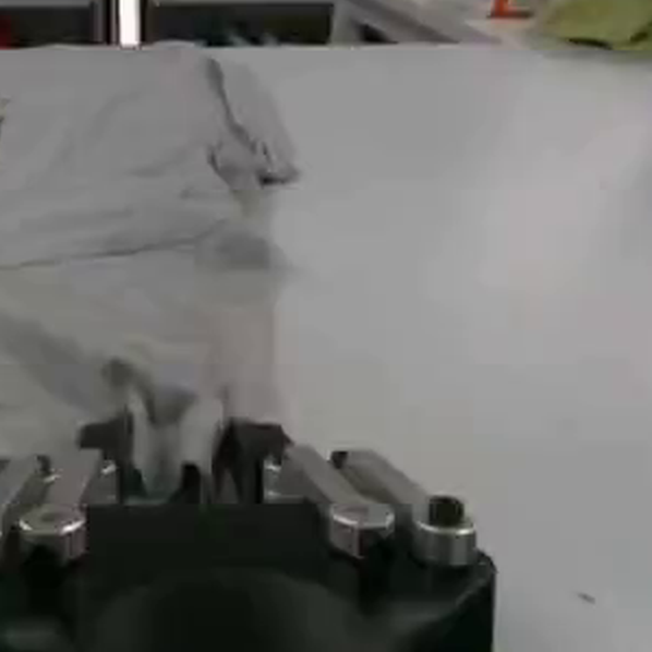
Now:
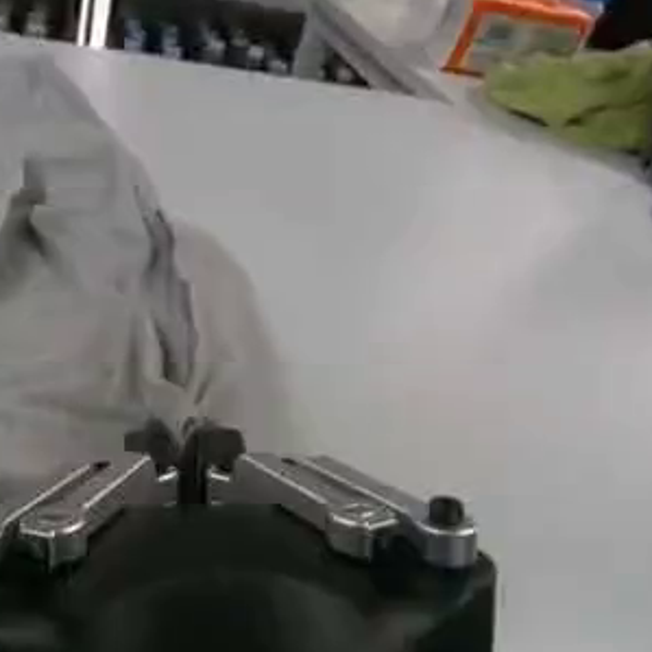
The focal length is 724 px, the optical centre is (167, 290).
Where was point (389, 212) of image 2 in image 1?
[472, 141]
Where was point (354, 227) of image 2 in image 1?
[441, 158]
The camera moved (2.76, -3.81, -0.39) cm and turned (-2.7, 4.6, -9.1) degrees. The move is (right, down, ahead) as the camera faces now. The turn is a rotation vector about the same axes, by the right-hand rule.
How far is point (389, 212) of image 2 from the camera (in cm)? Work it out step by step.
Match in image 1: (472, 141)
Lens distortion: small
With the camera's turn undone = (472, 141) rotated by (2.7, -4.6, 9.1) degrees = (430, 155)
Disparity in y = 155 − 212 = -57 px
Pixels from centre = 155 − 290 = -135 px
Depth = (focal length × move down − pixels from centre × move ahead) ÷ disparity = (724 × (-3.81) − (-135) × (-0.39)) ÷ (-57) = (-2758.44 − 52.65) ÷ (-57) = -2811.09 ÷ (-57) = 49.3 cm
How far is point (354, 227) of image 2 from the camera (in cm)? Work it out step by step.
Match in image 1: (441, 158)
Lens distortion: small
With the camera's turn undone = (441, 158) rotated by (2.7, -4.6, 9.1) degrees = (398, 166)
Disparity in y = 166 − 227 = -61 px
Pixels from centre = 166 − 290 = -124 px
Depth = (focal length × move down − pixels from centre × move ahead) ÷ disparity = (724 × (-3.81) − (-124) × (-0.39)) ÷ (-61) = (-2758.44 − 48.36) ÷ (-61) = -2806.8 ÷ (-61) = 46.0 cm
